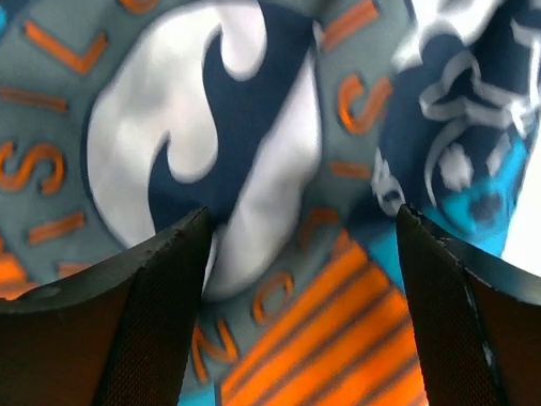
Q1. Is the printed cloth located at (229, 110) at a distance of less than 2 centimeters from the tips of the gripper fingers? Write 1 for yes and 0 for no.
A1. 0

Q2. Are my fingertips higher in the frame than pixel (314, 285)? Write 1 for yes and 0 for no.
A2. 1

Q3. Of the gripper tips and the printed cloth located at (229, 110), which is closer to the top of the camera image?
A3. the printed cloth located at (229, 110)

